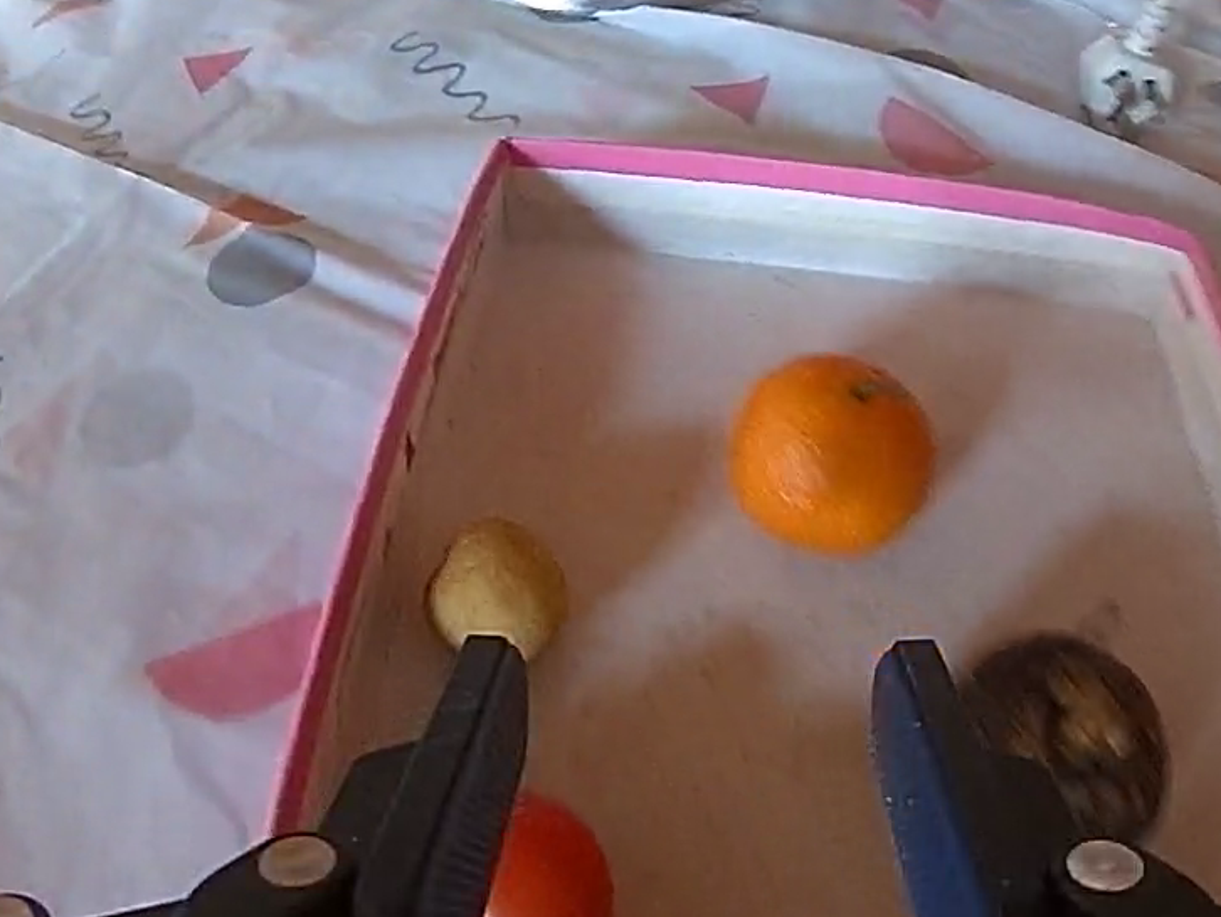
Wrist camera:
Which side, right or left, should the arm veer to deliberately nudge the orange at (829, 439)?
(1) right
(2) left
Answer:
1
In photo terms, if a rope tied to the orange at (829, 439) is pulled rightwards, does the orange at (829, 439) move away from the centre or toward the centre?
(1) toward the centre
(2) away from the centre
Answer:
2
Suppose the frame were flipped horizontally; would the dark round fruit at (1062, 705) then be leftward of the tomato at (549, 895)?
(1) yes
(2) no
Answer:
1
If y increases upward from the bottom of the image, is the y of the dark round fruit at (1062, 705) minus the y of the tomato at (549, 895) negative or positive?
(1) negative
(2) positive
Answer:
2
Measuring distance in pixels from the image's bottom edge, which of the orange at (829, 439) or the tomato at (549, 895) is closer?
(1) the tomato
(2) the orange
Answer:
1
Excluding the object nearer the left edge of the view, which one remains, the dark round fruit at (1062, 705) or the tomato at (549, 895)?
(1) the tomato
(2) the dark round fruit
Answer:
2
